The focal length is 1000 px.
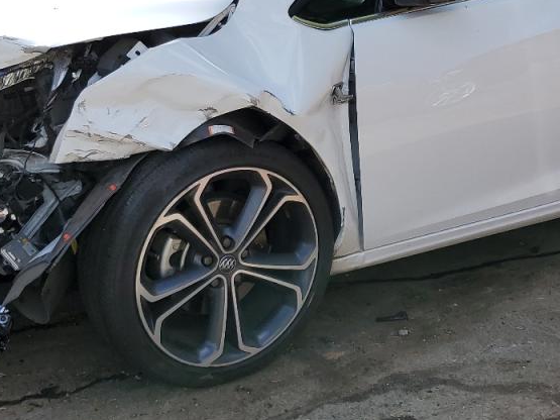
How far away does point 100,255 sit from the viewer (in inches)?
113

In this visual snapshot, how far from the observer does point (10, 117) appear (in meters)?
3.00

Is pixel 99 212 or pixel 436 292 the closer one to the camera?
pixel 99 212

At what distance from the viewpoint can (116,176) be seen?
2.85m

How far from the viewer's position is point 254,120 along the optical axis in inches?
118

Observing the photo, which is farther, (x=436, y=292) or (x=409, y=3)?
(x=436, y=292)

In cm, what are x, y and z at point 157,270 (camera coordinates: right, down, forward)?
(-36, 18, 302)

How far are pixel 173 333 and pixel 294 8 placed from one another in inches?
42.4

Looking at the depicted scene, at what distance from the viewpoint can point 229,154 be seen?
293cm

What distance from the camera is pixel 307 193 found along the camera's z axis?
310 cm

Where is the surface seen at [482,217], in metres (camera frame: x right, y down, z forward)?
(0.71, 0.03, 3.48)

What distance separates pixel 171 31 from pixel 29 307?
2.92 feet

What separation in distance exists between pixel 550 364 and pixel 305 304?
2.72ft

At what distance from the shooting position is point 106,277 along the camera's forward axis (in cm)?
287

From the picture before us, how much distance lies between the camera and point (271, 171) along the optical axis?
3008mm

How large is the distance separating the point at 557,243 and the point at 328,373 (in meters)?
1.44

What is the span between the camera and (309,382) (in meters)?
3.21

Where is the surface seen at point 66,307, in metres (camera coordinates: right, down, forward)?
(-0.67, 0.30, 3.22)

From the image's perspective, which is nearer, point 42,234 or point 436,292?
point 42,234

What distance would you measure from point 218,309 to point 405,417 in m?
0.65

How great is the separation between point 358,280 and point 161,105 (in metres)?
1.39
